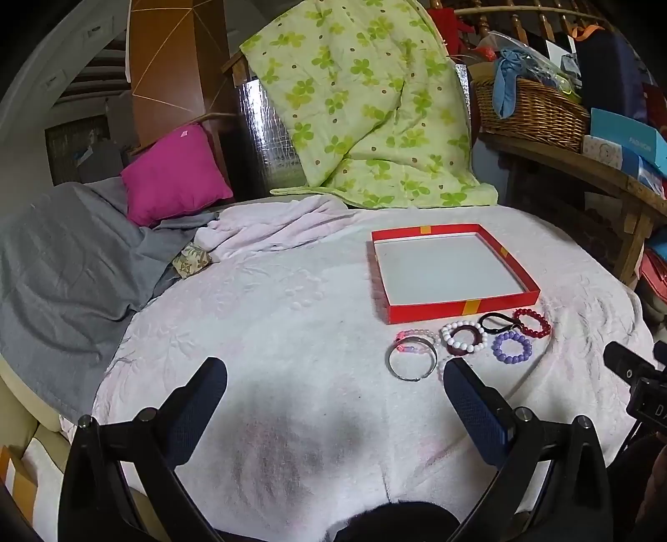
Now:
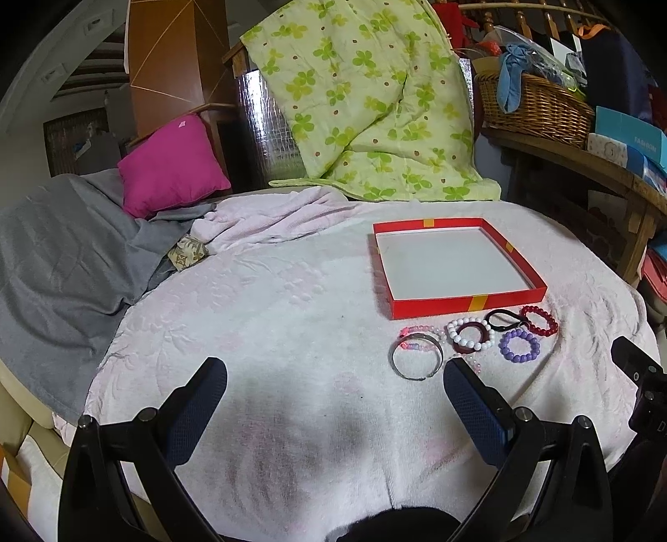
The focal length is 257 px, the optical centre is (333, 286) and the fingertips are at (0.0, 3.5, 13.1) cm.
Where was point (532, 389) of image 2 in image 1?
[523, 389]
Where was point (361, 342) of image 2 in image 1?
[358, 345]
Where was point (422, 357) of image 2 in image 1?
[417, 359]
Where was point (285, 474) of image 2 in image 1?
[287, 470]
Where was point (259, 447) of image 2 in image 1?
[263, 445]
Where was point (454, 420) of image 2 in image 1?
[449, 419]
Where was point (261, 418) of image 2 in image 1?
[264, 418]
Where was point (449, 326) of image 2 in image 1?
[443, 329]
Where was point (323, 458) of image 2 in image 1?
[323, 455]
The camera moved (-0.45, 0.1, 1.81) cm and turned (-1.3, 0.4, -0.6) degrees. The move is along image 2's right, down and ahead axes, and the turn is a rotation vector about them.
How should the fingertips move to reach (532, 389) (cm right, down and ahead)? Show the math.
Same point in image 1: (523, 389)
Lens distortion: too large to triangulate
Depth ≈ 20.7 cm
Right of the camera ≈ 22.5 cm
Down from the camera ≈ 11.7 cm
Offset = (right, down, depth) - fingertips = (22.5, 11.7, 20.7) - (0.0, 3.5, 13.1) = (22.5, 8.2, 7.6) cm
If I closed now, would that point be between the fingertips? no
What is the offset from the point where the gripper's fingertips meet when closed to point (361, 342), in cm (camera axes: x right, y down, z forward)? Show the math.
Same point in image 1: (358, 345)
Lens distortion: small
Without the rotation = (358, 345) rotated by (1.3, -0.4, 0.6) degrees = (355, 339)
Parallax in x = 355 - 361 = -6 px, too small to triangulate
Depth ≈ 32.5 cm
Right of the camera = (x - centre x) × depth / focal length = (361 - 333) × 32.5 / 257 = 3.5 cm
Down from the camera = (y - centre y) × depth / focal length = (342 - 286) × 32.5 / 257 = 7.1 cm
Offset = (right, down, depth) - fingertips = (3.5, 7.1, 32.5) - (0.0, 3.5, 13.1) = (3.5, 3.6, 19.4) cm
If I closed now, would that point be between the fingertips? no
